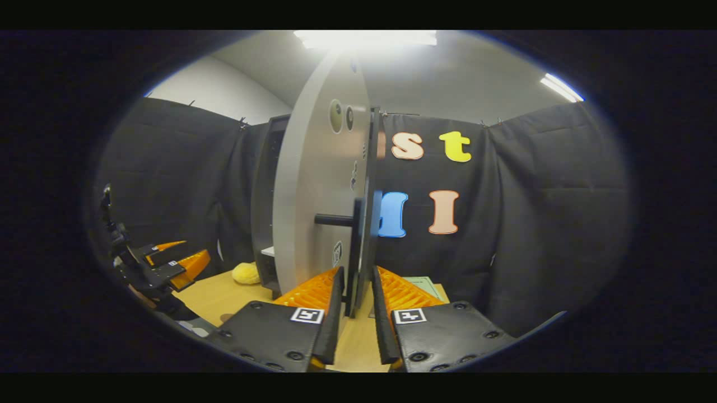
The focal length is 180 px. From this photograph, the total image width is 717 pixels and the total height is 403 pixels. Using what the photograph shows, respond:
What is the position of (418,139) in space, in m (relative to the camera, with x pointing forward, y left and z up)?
(0.892, -0.354, 0.498)

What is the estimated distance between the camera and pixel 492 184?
0.751m

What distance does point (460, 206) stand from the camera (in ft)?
2.773

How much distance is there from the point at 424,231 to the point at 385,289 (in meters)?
0.869

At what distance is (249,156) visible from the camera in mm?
970

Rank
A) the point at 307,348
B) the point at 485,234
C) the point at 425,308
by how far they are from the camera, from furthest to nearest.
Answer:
1. the point at 485,234
2. the point at 425,308
3. the point at 307,348

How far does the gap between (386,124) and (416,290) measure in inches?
42.53

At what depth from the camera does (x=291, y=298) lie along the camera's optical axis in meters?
0.095

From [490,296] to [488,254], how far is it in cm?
27.4

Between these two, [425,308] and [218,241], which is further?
[218,241]

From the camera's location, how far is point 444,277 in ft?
2.946

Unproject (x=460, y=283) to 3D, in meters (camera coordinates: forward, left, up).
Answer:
(0.863, -0.598, -0.414)

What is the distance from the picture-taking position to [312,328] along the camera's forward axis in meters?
0.064

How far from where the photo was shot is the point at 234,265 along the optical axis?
38.88 inches

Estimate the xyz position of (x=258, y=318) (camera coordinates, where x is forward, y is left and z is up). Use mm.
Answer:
(66, 45, -53)

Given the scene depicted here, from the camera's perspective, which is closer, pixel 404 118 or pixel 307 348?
pixel 307 348

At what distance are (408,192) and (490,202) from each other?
455mm

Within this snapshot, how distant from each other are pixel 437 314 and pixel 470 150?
107.7 centimetres

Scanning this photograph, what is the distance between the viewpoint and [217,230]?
0.978m

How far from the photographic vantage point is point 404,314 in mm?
74

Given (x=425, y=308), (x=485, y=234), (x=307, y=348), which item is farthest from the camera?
(x=485, y=234)

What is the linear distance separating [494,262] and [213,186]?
170.7 cm
